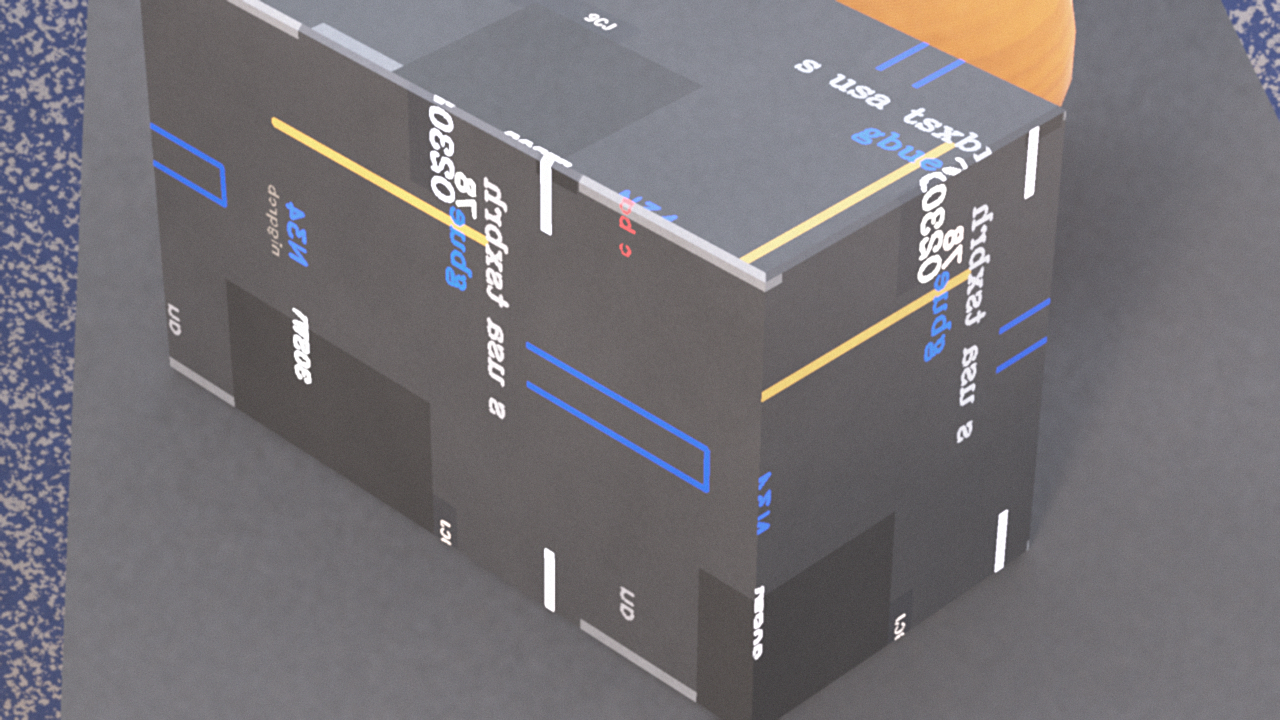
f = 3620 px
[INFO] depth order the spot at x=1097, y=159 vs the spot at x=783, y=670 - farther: The spot at x=1097, y=159
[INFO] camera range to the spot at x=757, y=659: 51.3 centimeters
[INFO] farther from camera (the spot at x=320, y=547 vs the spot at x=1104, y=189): The spot at x=1104, y=189
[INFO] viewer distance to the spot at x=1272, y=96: 110.6 centimeters
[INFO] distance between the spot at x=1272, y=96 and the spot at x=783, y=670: 62.5 centimeters
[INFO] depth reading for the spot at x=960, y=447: 52.9 centimeters
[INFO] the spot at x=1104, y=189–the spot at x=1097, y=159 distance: 1.0 centimeters
